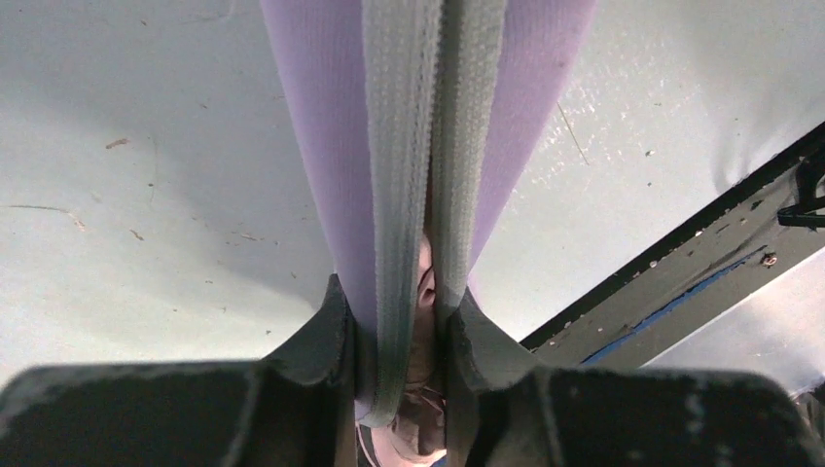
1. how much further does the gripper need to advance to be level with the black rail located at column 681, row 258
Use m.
About 0.082 m along the axis.
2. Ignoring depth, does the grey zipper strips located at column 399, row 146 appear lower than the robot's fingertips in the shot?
No.
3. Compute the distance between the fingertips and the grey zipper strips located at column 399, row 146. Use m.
Estimated at 0.087 m.
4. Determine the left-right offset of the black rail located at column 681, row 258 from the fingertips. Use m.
0.176 m to the right, more or less.
